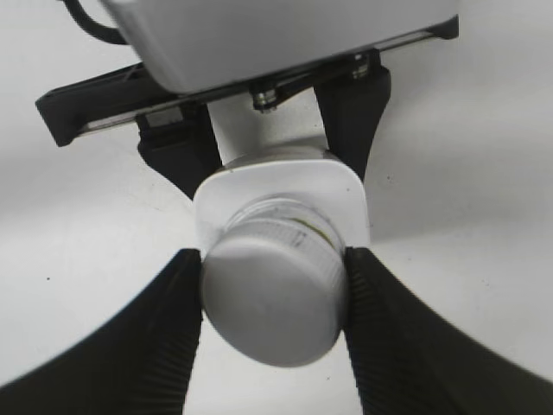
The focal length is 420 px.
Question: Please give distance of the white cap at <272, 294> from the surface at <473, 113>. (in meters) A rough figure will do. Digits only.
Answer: 0.16

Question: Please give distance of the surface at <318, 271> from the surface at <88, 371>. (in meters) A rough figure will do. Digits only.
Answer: 0.05

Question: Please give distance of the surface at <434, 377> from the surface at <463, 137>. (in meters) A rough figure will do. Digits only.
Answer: 0.18

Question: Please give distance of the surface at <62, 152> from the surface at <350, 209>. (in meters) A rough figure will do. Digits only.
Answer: 0.18

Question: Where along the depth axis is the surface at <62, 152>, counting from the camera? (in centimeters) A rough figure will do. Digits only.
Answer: 24

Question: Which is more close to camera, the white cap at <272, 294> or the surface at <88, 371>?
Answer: surface at <88, 371>

